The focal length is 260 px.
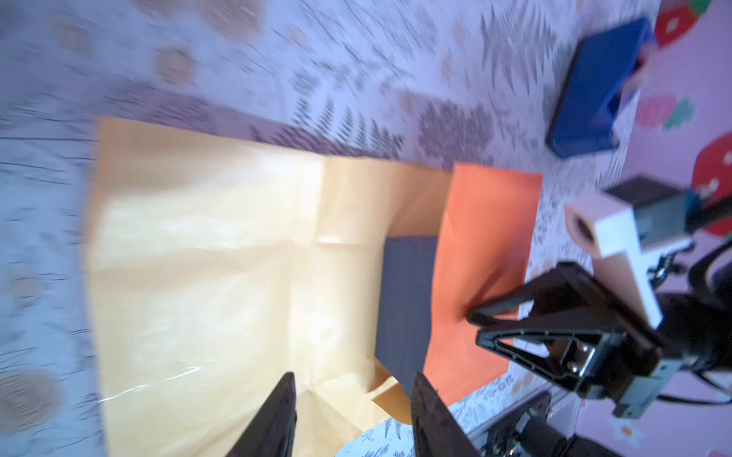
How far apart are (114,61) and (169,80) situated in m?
0.025

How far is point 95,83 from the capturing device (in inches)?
5.56

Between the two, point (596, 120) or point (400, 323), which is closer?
point (400, 323)

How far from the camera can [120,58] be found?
0.144m

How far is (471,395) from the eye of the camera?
0.389 meters

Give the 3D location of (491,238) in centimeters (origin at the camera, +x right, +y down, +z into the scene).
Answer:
(11.5, 0.1, 21.9)

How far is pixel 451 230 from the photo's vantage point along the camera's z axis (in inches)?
7.70

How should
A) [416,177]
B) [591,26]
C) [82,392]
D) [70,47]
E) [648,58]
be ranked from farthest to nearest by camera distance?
1. [591,26]
2. [648,58]
3. [416,177]
4. [82,392]
5. [70,47]

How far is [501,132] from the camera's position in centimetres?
31.2

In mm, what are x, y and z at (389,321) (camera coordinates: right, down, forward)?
(32, 78, 252)

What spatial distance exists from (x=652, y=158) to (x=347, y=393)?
27.81 inches

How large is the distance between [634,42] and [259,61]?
1.401ft

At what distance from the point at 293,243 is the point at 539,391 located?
581 millimetres

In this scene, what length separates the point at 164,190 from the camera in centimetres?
16.4

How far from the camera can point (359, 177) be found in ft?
0.750

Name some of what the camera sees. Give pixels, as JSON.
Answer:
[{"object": "gift box", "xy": [404, 309]}]

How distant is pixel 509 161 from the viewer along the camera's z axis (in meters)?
0.330
